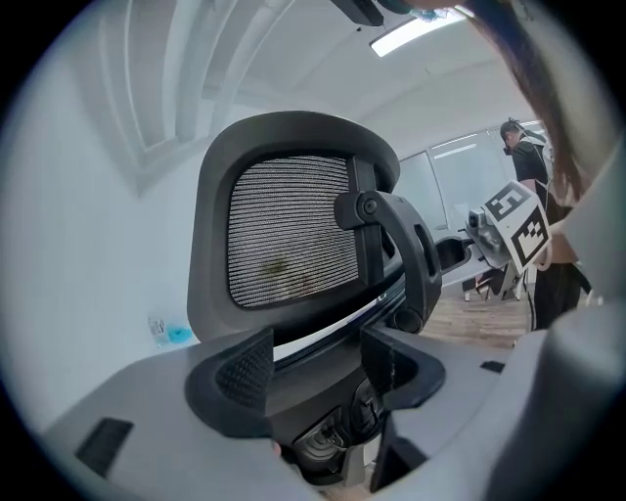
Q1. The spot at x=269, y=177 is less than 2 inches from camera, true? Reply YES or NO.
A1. NO

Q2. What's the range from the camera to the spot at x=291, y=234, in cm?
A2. 11.1 centimeters

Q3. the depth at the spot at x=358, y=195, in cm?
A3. 11.1 centimeters

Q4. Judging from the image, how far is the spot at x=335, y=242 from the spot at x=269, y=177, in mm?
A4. 74 millimeters

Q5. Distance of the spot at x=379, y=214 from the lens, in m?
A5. 0.106 meters

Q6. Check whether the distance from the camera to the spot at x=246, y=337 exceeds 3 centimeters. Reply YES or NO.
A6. YES

